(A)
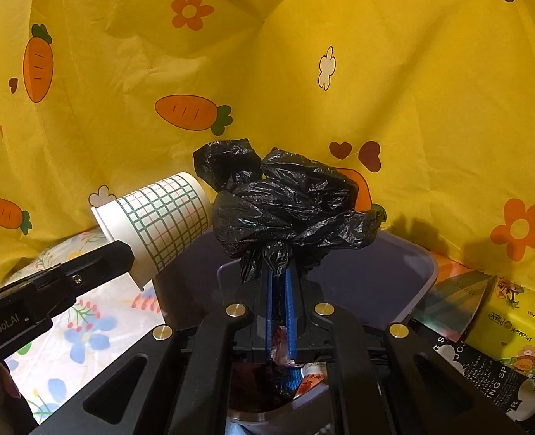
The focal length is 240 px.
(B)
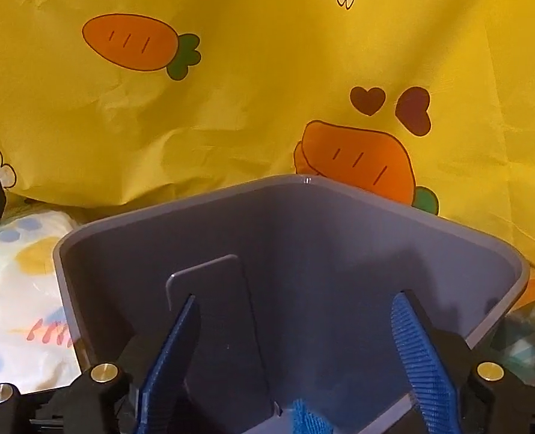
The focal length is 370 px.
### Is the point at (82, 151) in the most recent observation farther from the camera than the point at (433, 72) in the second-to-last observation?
yep

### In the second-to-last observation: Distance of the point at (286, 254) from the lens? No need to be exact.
11 cm

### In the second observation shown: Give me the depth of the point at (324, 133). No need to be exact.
41 cm

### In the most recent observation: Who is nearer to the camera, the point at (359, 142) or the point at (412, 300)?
the point at (412, 300)

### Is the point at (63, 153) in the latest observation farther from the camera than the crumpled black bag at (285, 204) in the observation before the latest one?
yep

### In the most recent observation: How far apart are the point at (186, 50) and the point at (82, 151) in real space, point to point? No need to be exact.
20 cm

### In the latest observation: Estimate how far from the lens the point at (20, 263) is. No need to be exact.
33 cm

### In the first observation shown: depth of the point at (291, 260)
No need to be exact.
11 cm

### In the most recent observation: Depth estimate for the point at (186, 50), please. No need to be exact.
47 cm

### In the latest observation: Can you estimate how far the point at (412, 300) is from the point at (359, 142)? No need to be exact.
31 cm

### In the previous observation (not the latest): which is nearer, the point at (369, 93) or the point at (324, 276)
the point at (369, 93)

